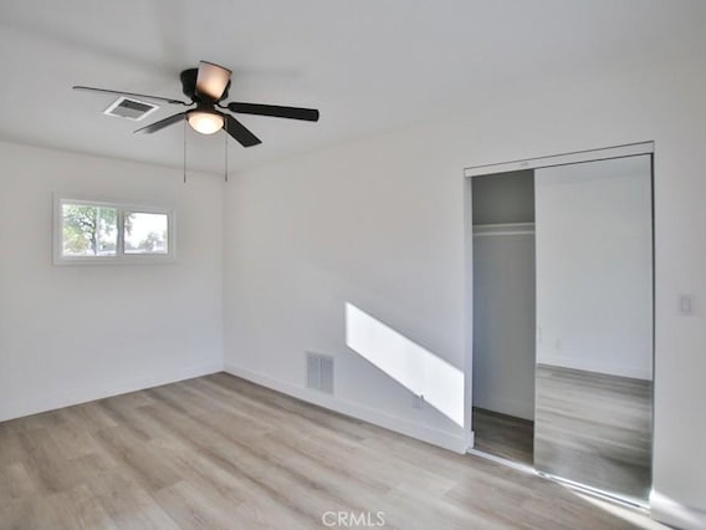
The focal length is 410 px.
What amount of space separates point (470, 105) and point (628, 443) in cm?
257

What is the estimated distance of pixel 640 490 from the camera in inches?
98.9

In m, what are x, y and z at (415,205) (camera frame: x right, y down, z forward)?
(0.52, -0.49, 3.40)

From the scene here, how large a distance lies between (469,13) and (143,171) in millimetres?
4088

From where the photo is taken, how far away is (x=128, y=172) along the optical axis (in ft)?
15.1

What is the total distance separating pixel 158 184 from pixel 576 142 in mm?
4343

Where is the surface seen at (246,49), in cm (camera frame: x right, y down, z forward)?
(-57, -115, 218)

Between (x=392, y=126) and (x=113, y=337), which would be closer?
(x=392, y=126)

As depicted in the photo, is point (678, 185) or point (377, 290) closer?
point (678, 185)

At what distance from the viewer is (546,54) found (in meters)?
2.24

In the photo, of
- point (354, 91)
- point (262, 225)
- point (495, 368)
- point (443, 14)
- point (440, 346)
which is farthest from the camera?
point (262, 225)

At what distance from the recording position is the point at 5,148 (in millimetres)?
3793

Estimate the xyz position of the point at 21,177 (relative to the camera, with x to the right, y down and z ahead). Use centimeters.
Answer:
(-315, -83, 390)

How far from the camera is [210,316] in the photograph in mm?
5367

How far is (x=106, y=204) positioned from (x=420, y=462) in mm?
4058

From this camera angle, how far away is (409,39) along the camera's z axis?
2104 mm

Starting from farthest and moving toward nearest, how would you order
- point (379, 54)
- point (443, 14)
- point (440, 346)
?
point (440, 346)
point (379, 54)
point (443, 14)

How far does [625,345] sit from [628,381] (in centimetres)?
23

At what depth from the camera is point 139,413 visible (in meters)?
3.94

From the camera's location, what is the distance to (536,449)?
300 centimetres

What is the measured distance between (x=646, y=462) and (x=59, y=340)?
5.10 metres

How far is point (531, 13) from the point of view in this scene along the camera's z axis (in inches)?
73.6

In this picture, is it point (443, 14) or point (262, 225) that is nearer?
point (443, 14)
